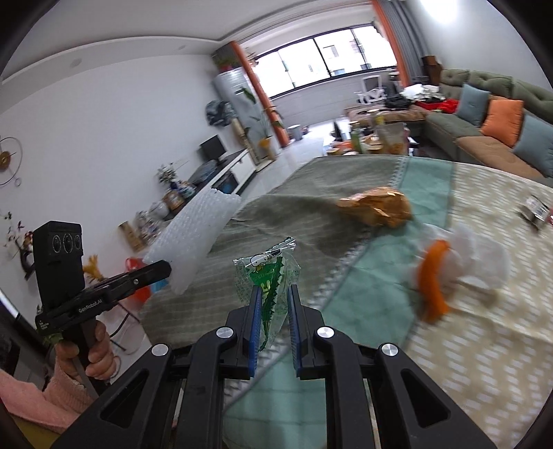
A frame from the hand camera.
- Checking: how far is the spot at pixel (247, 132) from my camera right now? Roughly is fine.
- The spot at pixel (247, 132) sits about 300 cm away.
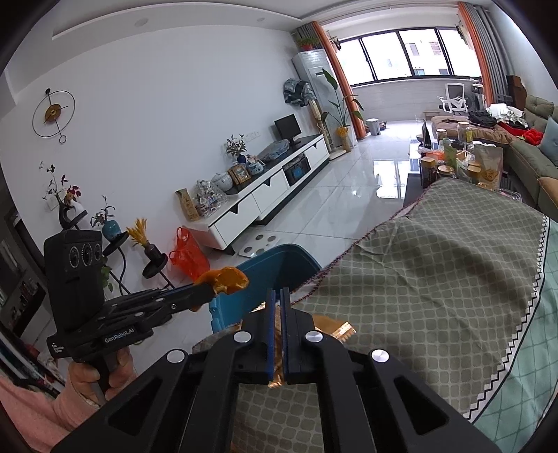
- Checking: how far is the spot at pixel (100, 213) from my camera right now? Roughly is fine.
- The spot at pixel (100, 213) sits about 105 cm away.
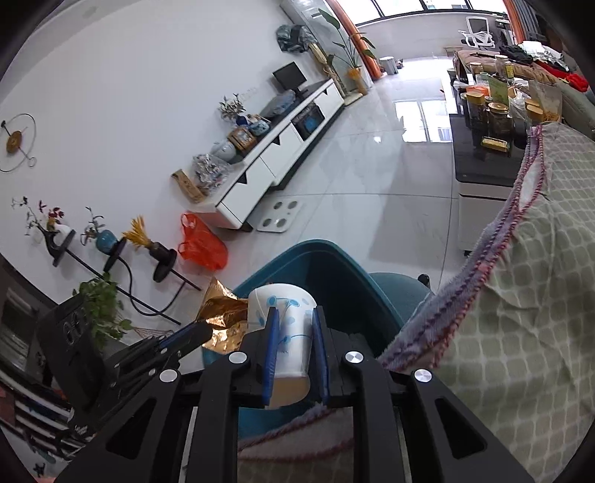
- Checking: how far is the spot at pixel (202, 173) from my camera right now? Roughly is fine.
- The spot at pixel (202, 173) sits about 143 cm away.
